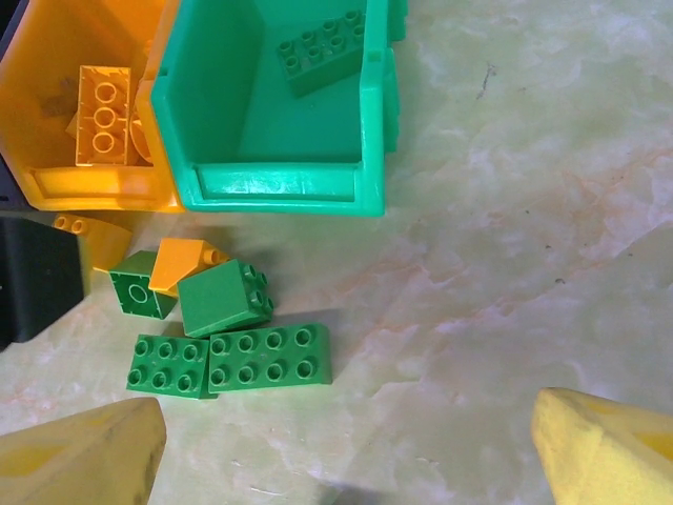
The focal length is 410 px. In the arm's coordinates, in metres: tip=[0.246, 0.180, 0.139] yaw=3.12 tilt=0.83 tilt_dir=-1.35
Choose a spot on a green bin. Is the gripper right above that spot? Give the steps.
Green bin: at (274, 192)
Spot straight below the gripper: (411, 409)
Error right in the picture ≈ -0.061 m
Error up in the picture ≈ 0.115 m
Picture right, in the arm's axes = (cos(yaw), sin(yaw)) = (cos(3.12), sin(3.12)) = (-1.000, 0.022)
Picture up, in the arm's axes = (-sin(yaw), cos(yaw)) = (-0.022, -1.000)
Move = error right * picture right + error up * picture up = -0.061 * (-1.000, 0.022) + 0.115 * (-0.022, -1.000) = (0.058, -0.116) m
Goal = tip + move = (0.246, 0.180) + (0.058, -0.116) = (0.304, 0.064) m
Distance to move = sqrt(0.058^2 + (-0.116)^2) = 0.130 m
Lined up (within 0.02 m)? 0.130 >= 0.02, so no
